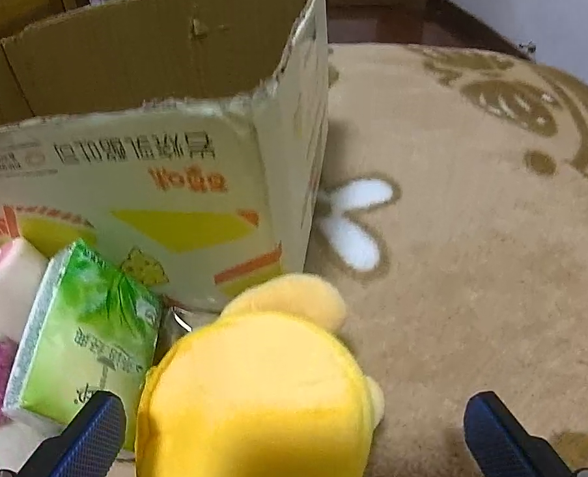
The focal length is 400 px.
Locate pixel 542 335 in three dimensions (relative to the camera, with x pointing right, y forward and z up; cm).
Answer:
(11.9, 16.2, -4.4)

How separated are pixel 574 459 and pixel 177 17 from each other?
0.31 m

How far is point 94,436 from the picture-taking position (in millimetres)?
81

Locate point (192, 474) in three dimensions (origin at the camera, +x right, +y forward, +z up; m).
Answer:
(-0.030, 0.100, -0.069)

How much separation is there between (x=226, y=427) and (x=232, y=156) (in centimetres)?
7.6

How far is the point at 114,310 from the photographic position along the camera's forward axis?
0.15m

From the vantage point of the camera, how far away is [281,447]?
0.318 feet

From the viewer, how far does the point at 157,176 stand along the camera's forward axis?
11.9 cm

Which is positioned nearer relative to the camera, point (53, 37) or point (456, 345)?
point (456, 345)

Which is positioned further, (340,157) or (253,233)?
(340,157)

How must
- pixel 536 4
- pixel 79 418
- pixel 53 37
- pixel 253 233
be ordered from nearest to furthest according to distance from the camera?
pixel 79 418
pixel 253 233
pixel 53 37
pixel 536 4

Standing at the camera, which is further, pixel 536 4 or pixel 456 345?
pixel 536 4

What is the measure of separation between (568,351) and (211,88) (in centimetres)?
25.5

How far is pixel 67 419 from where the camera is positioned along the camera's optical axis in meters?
0.11

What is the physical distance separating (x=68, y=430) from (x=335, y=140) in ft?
0.75

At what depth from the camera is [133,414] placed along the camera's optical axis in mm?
132

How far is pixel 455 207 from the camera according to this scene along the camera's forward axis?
0.698ft

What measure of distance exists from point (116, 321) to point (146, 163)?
0.07 meters

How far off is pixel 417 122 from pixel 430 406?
19.6 centimetres

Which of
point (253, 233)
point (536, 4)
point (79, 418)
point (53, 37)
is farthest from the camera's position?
point (536, 4)

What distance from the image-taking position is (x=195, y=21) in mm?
211

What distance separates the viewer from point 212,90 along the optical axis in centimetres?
24.7

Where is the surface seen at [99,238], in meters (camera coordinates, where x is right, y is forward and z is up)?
(-0.079, 0.150, 0.001)
